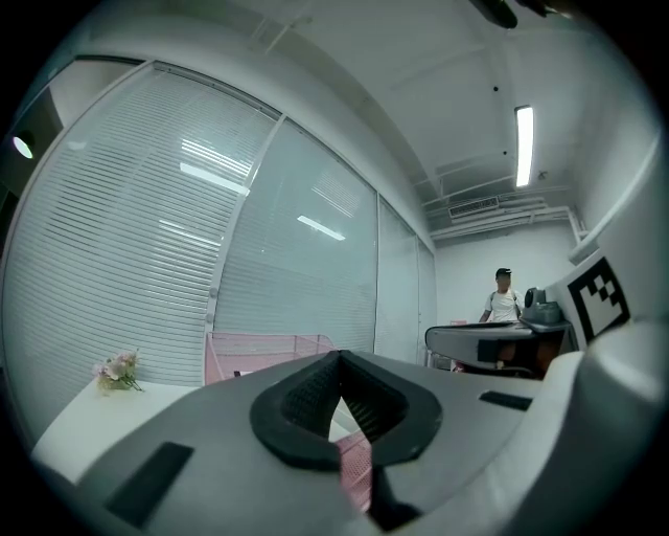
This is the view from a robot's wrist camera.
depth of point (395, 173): 1.94 meters
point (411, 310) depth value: 1.69 meters
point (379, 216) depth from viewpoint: 1.44 meters
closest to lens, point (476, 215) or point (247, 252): Point (247, 252)
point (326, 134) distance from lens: 1.05 meters
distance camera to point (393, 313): 1.38 meters
